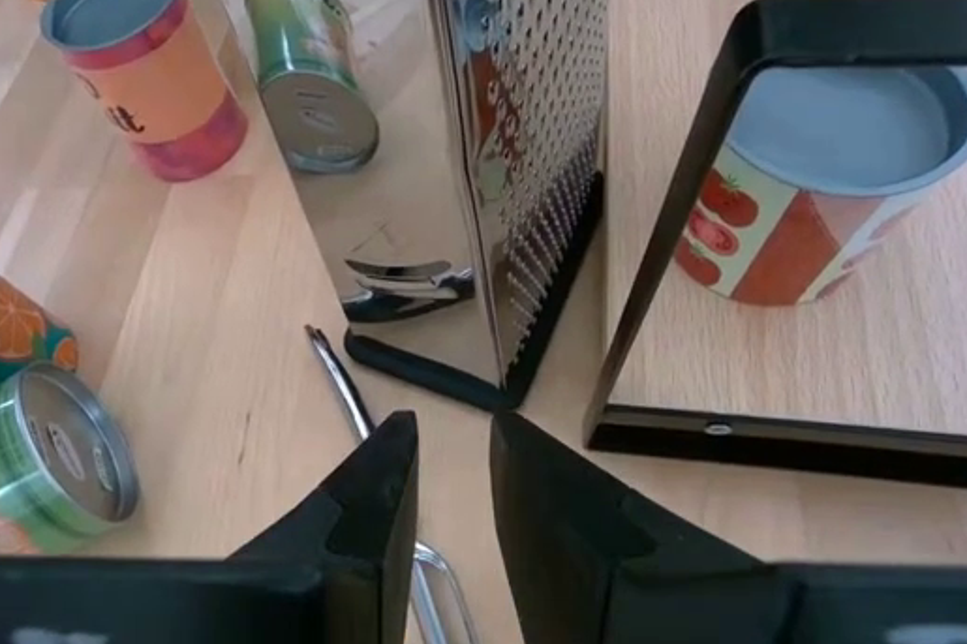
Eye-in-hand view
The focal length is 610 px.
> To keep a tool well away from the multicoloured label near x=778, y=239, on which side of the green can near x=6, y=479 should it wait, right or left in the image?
left
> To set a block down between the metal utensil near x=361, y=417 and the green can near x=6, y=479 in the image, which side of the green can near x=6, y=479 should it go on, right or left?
right
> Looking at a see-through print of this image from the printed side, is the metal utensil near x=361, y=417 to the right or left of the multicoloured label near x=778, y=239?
left
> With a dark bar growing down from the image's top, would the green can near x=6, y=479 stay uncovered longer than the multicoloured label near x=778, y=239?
yes
